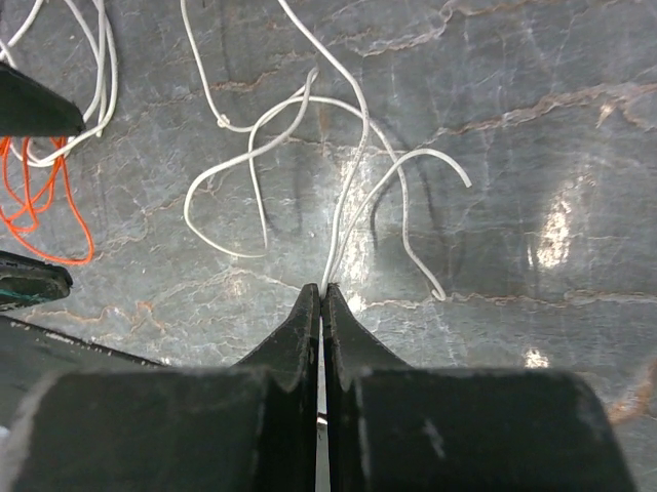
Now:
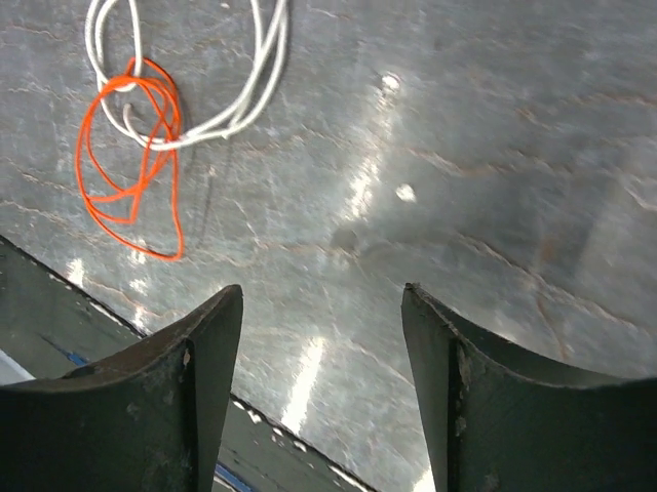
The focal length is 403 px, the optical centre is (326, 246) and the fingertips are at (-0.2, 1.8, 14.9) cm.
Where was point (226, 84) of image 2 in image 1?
[89, 95]
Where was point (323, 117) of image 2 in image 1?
[155, 89]
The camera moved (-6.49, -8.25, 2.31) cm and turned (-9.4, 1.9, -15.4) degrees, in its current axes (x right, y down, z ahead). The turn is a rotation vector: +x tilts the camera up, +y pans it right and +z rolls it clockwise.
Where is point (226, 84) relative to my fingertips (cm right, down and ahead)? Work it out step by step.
Same point in image 1: (89, 95)
Lens distortion: small
Corrected for the turn = (89, 95) rotated by (9.4, -1.9, 15.4) degrees = (111, -58)
Parallax in y = -58 - 84 = -142 px
Pixels from centre = -58 - 246 = -304 px
Depth = (focal length * move down - pixels from centre * move ahead) / parallax = (403 * (-8.25) - (-304) * 2.31) / (-142) = (-3324.75 - (-702.24)) / (-142) = -2622.51 / (-142) = 18.5 cm
Right of the camera = (x - centre x) * depth / focal length = (226 - 326) * 18.5 / 403 = -4.6 cm
Down from the camera = (y - centre y) * depth / focal length = (84 - 246) * 18.5 / 403 = -7.4 cm
From the fingertips = (right, down, depth) - fingertips = (-4.6, -7.4, 18.5) - (-0.2, 1.8, 14.9) = (-4.4, -9.2, 3.6) cm
Between the fingers? no
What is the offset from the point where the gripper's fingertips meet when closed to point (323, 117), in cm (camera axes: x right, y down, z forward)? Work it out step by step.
Same point in image 1: (155, 89)
Lens distortion: small
Corrected for the turn = (155, 89) rotated by (9.4, -1.9, 15.4) degrees = (185, -43)
Parallax in y = -43 - 117 = -160 px
Pixels from centre = -43 - 246 = -289 px
Depth = (focal length * move down - pixels from centre * move ahead) / parallax = (403 * (-8.25) - (-289) * 2.31) / (-160) = (-3324.75 - (-667.59)) / (-160) = -2657.16 / (-160) = 16.6 cm
Right of the camera = (x - centre x) * depth / focal length = (323 - 326) * 16.6 / 403 = -0.1 cm
Down from the camera = (y - centre y) * depth / focal length = (117 - 246) * 16.6 / 403 = -5.3 cm
From the fingertips = (right, down, depth) - fingertips = (-0.1, -5.3, 16.6) - (-0.2, 1.8, 14.9) = (0.1, -7.1, 1.7) cm
Between the fingers? no
